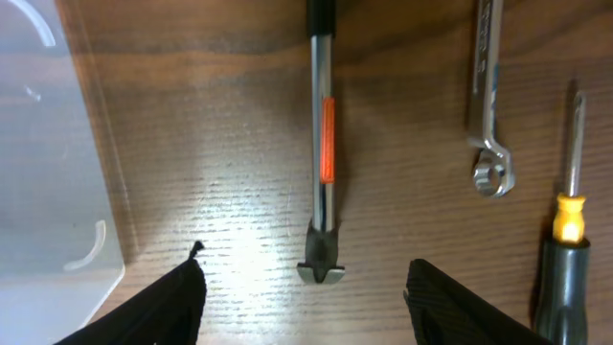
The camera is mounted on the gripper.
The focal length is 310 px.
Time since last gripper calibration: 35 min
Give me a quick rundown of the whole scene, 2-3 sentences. Several hand tools are laid out on wood, including a silver wrench and a tool with a yellow and black handle at the right. A long thin tool with a red-orange section lies in the middle, and part of a white container shows at the left. Two dark gripper fingers are visible along the bottom edge.
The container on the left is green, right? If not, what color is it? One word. White
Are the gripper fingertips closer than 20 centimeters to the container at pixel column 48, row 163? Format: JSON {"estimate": true}
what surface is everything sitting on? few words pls A brown wooden surface
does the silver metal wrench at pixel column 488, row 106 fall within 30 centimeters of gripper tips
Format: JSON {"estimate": true}
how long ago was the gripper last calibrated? The gripper was last calibrated 35 minutes ago.
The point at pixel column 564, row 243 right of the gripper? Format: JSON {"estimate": true}
